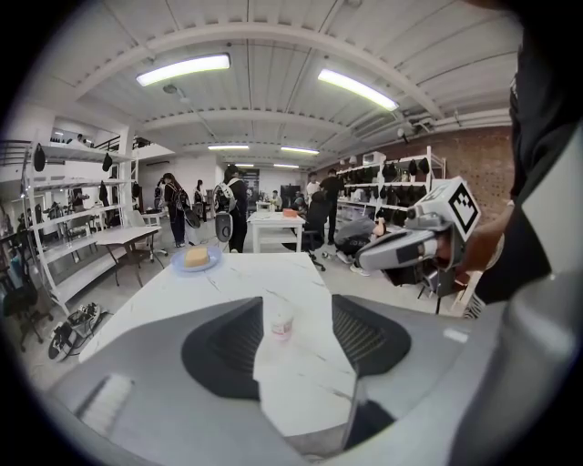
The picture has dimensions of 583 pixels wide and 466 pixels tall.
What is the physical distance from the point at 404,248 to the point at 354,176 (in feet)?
11.887

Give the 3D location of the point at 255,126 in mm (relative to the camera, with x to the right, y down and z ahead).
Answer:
(-1007, -2826, 3086)

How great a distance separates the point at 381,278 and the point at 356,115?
3.179 metres

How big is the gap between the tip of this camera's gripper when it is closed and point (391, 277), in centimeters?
17.3

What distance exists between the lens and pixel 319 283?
1.641ft

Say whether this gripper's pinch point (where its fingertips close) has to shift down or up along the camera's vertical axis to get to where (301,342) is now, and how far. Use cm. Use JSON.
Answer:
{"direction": "down", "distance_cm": 20.4}

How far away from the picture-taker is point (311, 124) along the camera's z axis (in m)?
2.607

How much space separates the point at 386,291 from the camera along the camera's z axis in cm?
147.5

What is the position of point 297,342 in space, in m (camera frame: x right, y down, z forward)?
(0.010, 0.257, 0.266)

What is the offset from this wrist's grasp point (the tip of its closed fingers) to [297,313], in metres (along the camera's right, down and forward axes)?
(0.004, 0.180, 0.247)

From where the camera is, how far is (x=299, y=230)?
157.8 centimetres

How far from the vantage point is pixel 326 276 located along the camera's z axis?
6.085 feet

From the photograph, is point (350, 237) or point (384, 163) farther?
point (384, 163)

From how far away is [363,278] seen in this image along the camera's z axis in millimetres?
1776

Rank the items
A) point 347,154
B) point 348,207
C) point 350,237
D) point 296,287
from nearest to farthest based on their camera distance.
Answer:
point 296,287, point 350,237, point 348,207, point 347,154

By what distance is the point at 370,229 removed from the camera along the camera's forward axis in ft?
5.727

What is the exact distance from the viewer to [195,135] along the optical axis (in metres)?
3.074

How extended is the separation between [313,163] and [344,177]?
6.401 feet

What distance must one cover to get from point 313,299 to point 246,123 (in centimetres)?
406.9

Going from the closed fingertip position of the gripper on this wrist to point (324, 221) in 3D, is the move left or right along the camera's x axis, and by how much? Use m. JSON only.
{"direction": "right", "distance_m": 0.426}

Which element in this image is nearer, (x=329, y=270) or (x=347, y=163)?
(x=329, y=270)

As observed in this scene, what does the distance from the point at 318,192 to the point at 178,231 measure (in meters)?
2.841

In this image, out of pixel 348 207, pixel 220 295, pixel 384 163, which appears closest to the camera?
pixel 220 295

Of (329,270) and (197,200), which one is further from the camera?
(197,200)

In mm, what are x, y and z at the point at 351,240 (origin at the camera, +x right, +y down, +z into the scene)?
(854, 130, 1925)

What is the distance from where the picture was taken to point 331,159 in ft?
16.370

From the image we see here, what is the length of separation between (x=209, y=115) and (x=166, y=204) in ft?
6.773
